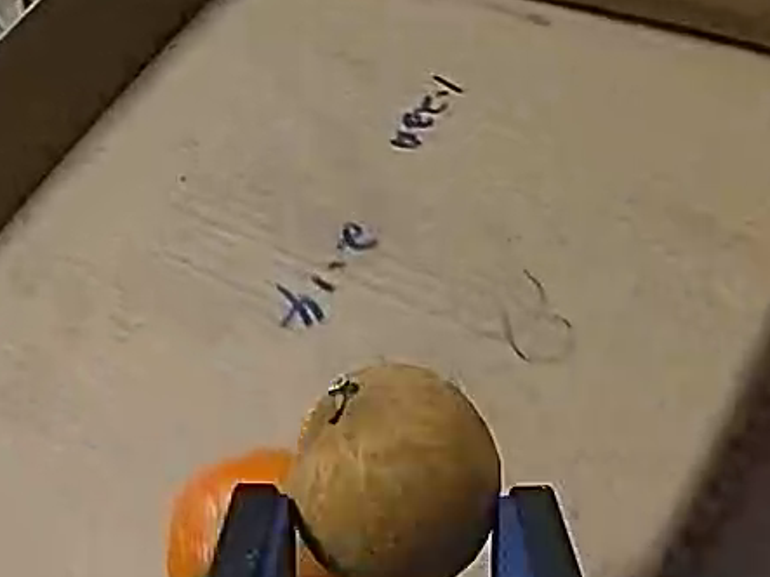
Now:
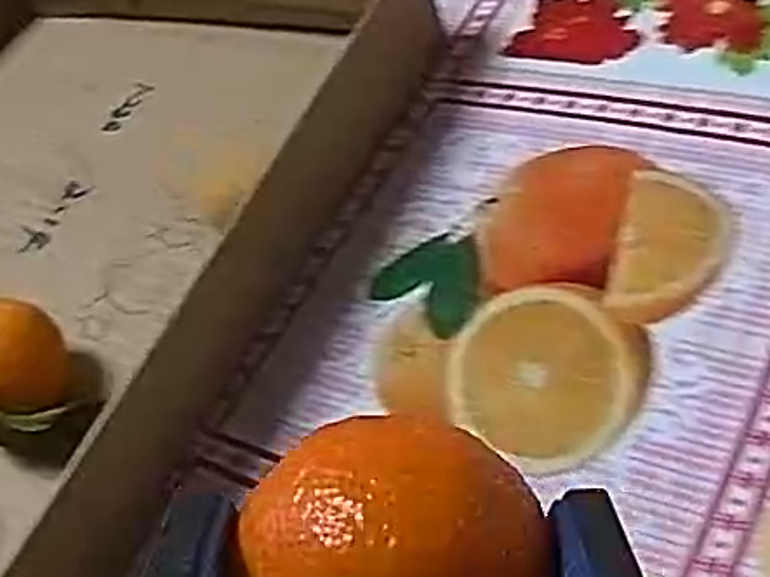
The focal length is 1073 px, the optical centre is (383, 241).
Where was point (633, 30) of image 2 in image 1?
out of view
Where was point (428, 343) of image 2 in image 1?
out of view
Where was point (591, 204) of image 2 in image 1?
out of view
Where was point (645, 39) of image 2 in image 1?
out of view
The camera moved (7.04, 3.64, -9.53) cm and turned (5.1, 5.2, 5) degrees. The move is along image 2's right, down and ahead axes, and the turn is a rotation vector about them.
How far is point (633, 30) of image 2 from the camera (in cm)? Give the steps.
Same point in image 1: out of view, so can't triangulate
Depth by eye ≈ 29.0 cm
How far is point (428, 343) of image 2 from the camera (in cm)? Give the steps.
Same point in image 1: out of view, so can't triangulate
Depth by eye ≈ 24.5 cm
